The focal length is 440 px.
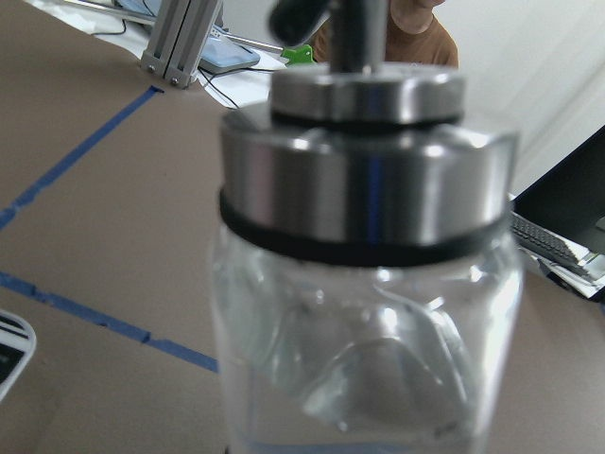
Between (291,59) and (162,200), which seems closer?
(162,200)

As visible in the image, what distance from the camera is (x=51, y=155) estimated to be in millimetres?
381

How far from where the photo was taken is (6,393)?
0.704 ft

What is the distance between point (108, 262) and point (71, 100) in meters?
0.22

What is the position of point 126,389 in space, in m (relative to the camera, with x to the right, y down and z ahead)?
(-0.108, 0.100, 0.266)

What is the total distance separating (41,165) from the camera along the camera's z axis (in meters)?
0.37

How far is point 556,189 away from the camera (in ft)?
2.52

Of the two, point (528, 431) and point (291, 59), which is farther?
point (291, 59)

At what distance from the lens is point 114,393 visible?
0.26 metres

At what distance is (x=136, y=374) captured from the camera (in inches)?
10.88

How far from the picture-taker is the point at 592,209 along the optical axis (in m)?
0.81

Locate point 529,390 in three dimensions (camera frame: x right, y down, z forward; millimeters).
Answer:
(249, 181, 480)

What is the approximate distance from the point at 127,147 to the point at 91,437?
0.29 m

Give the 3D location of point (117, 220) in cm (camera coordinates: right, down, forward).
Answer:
(-15.4, -0.4, 36.2)

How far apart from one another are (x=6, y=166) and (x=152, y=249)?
13.2cm

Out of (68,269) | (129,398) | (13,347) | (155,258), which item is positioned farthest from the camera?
(155,258)

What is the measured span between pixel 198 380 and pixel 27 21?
49.6 cm

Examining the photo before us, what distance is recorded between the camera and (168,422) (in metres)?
0.26

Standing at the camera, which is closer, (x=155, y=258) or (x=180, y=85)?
(x=155, y=258)

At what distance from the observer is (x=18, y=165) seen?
355mm

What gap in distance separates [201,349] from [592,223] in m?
0.82

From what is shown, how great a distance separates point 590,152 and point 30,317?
0.80 metres

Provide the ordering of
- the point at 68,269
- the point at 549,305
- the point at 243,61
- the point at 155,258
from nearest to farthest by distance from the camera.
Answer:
the point at 68,269, the point at 155,258, the point at 549,305, the point at 243,61
